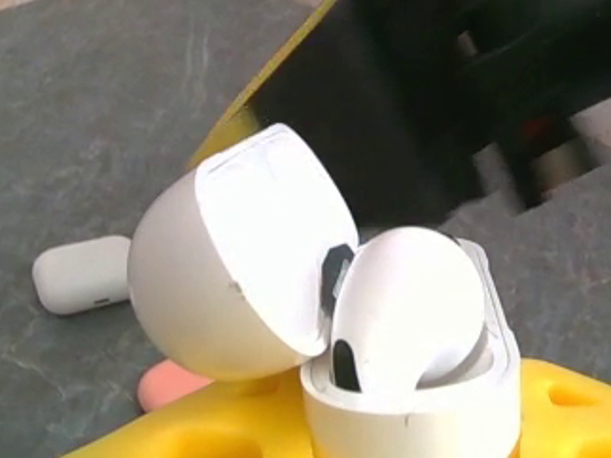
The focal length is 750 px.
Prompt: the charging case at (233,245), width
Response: Maybe 2.0cm.

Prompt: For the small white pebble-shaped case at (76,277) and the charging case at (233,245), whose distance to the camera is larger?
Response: It's the small white pebble-shaped case.

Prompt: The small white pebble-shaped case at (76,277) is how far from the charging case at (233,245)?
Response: My estimate is 40.2cm.

